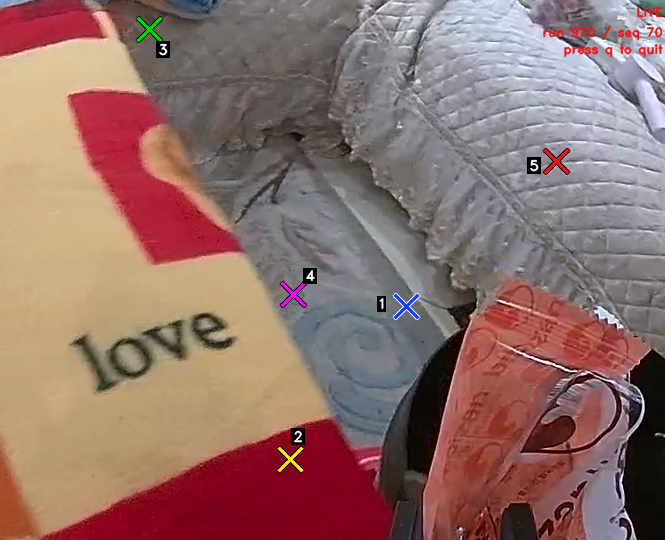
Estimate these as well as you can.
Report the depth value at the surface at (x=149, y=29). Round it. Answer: The surface at (x=149, y=29) lies at roughly 86 cm from the camera.
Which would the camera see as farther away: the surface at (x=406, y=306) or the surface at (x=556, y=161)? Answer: When the surface at (x=406, y=306) and the surface at (x=556, y=161) are compared by camera distance, the farther is the surface at (x=406, y=306).
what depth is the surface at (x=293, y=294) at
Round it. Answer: The depth of the surface at (x=293, y=294) is 91 cm.
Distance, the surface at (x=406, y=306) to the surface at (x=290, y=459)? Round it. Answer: The segment joining the surface at (x=406, y=306) and the surface at (x=290, y=459) has a length of 78 cm.
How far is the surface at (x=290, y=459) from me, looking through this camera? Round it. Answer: The distance from the camera to the surface at (x=290, y=459) is 17 cm.
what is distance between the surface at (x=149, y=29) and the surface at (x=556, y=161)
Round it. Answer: The vector from the surface at (x=149, y=29) to the surface at (x=556, y=161) has a length of 70 cm.
